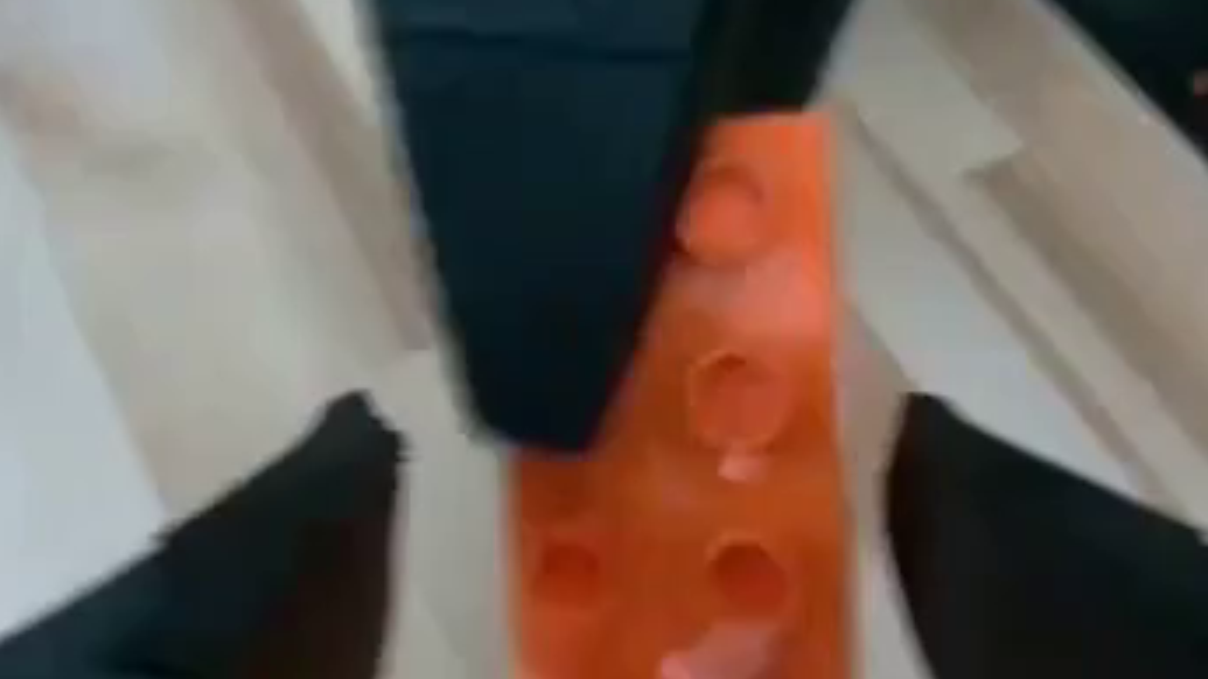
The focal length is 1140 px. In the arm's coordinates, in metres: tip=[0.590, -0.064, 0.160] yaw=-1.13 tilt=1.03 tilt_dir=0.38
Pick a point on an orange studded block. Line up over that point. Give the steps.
Orange studded block: at (705, 540)
Spot straight below the gripper: (636, 460)
Gap right in the image: about 0.004 m
Gap up in the image: about -0.013 m
Image right, in the arm's axes = (cos(yaw), sin(yaw)) = (cos(-1.13), sin(-1.13)) = (0.427, -0.904)
Image up, in the arm's axes = (-sin(yaw), cos(yaw)) = (0.904, 0.427)
Move = gap right * image right + gap up * image up = 0.004 * (0.427, -0.904) + (-0.013) * (0.904, 0.427) = (-0.010, -0.009) m
Goal = tip + move = (0.590, -0.064) + (-0.010, -0.009) = (0.580, -0.073) m
Distance to move = sqrt((-0.010)^2 + (-0.009)^2) = 0.013 m
Already lined up (within 0.02 m)? 0.013 < 0.02, so yes
